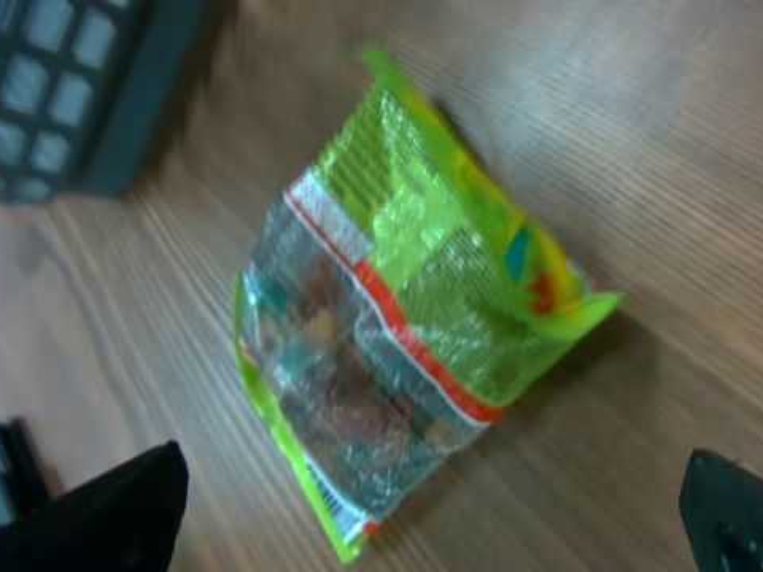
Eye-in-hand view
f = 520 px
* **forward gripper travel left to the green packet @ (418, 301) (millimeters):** 99
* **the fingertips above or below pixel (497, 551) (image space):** above
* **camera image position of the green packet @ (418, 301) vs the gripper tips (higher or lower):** higher
